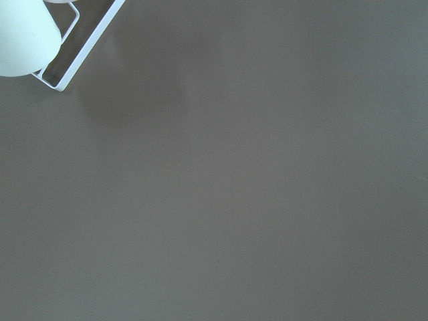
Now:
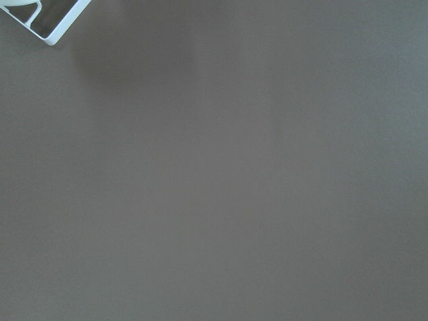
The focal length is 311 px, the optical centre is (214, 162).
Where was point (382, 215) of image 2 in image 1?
[366, 226]
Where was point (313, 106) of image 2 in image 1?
[294, 128]
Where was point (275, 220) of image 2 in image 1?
[264, 234]
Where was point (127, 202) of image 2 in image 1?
[133, 224]
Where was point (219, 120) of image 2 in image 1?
[209, 147]
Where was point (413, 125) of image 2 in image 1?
[393, 140]
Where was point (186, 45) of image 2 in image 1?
[176, 82]
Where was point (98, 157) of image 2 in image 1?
[106, 186]
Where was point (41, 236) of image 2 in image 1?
[63, 255]
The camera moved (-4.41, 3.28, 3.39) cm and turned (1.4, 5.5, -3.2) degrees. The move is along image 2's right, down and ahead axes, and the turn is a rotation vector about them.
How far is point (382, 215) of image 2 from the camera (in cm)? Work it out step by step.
Match in image 1: (366, 226)
Lens distortion: small
Without the rotation = (366, 226) rotated by (-1.4, -5.5, 3.2) degrees = (327, 239)
Disparity in x = 327 - 382 = -55 px
Pixels from centre = 327 - 214 = 113 px
Depth = (focal length * move right - pixels from centre * move ahead) / disparity = (311 * (-4.41) - 113 * 3.39) / (-55) = (-1371.51 - 383.07) / (-55) = -1754.58 / (-55) = 31.9 cm
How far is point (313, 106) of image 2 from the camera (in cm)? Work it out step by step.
Match in image 1: (294, 128)
Lens distortion: small
Without the rotation = (294, 128) rotated by (-1.4, -5.5, 3.2) degrees = (264, 140)
Disparity in x = 264 - 313 = -49 px
Pixels from centre = 264 - 214 = 50 px
Depth = (focal length * move right - pixels from centre * move ahead) / disparity = (311 * (-4.41) - 50 * 3.39) / (-49) = (-1371.51 - 169.5) / (-49) = -1541.01 / (-49) = 31.4 cm
